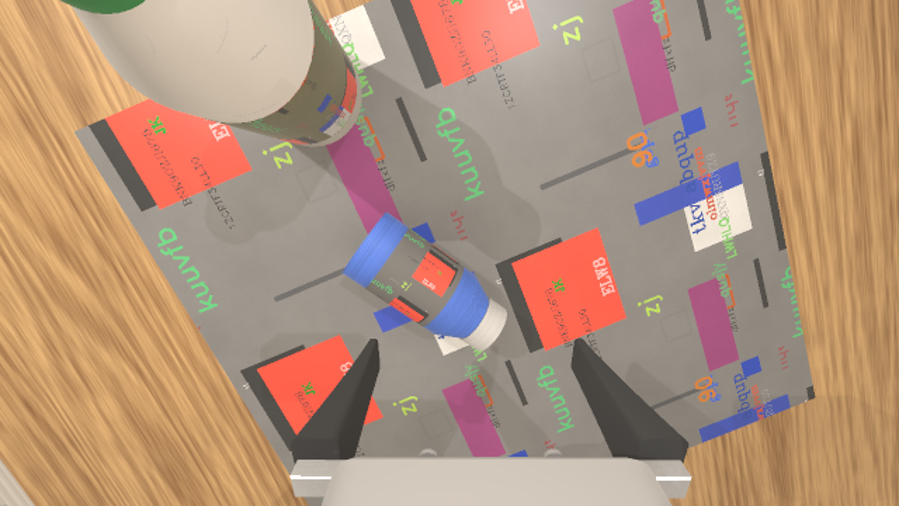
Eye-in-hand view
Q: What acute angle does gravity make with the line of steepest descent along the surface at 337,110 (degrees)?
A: 0
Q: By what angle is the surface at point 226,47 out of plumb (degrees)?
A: 30
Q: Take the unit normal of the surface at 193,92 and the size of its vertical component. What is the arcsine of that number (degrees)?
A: 30
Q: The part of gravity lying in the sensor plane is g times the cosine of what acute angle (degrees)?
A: 78
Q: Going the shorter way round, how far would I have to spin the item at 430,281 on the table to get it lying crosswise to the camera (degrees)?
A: 37
